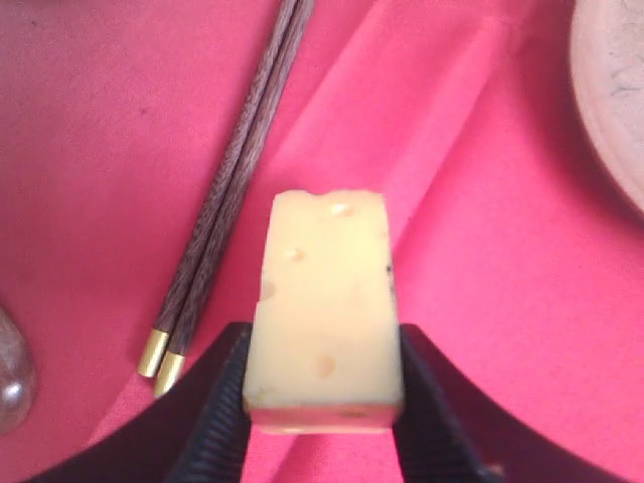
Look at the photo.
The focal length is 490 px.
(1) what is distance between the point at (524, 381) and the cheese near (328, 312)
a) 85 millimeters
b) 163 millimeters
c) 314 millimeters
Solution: a)
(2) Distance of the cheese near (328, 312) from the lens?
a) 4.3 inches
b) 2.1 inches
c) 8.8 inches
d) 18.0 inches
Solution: a)
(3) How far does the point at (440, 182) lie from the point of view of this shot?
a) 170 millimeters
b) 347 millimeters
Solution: a)
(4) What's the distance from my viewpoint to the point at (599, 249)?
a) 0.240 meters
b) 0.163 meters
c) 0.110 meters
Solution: b)
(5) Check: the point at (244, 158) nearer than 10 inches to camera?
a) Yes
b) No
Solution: a)
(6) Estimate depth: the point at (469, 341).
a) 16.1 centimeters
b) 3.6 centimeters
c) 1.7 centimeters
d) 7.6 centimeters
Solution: a)
